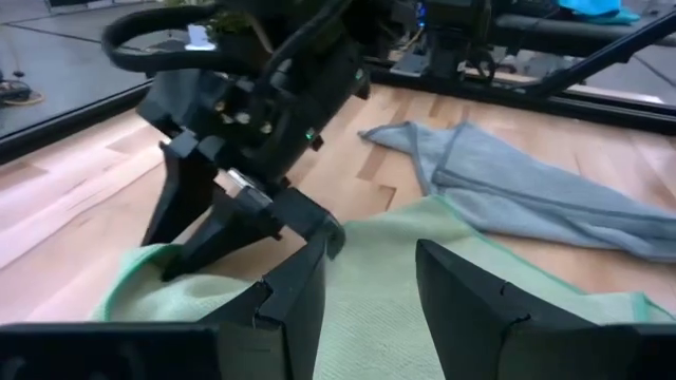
In terms of depth, which comes first from the camera: the spot at pixel <348, 244> or the spot at pixel <412, 160>?
Options: the spot at pixel <348, 244> | the spot at pixel <412, 160>
Answer:
the spot at pixel <348, 244>
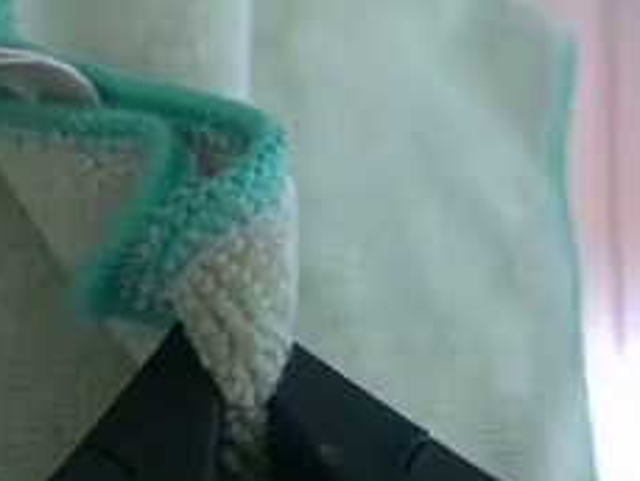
In terms of depth, which comes first from the camera: the spot at pixel <141, 236> or the spot at pixel <169, 434>?
Options: the spot at pixel <169, 434> | the spot at pixel <141, 236>
Answer:
the spot at pixel <169, 434>
